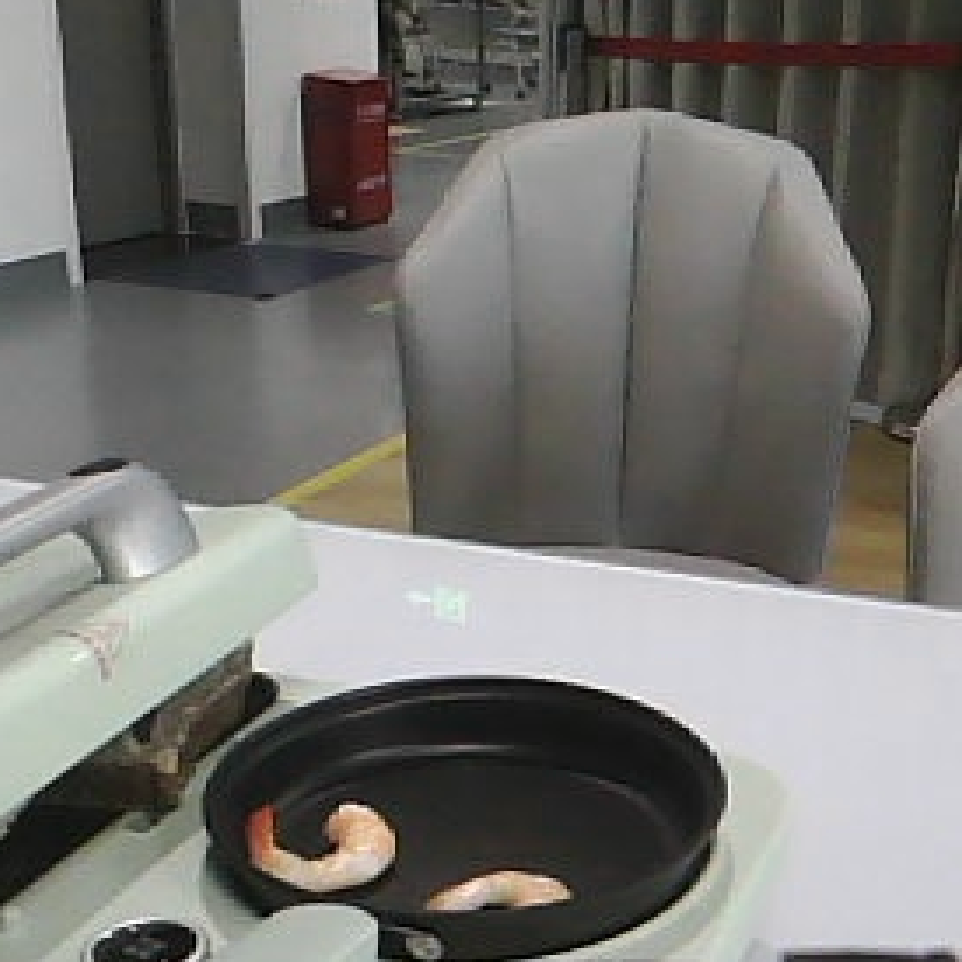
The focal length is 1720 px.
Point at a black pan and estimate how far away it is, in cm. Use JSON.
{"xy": [494, 771], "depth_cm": 61.0}
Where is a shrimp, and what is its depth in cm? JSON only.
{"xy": [365, 841], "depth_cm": 54.2}
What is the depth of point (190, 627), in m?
0.559
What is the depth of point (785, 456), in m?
1.778
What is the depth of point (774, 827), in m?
0.578
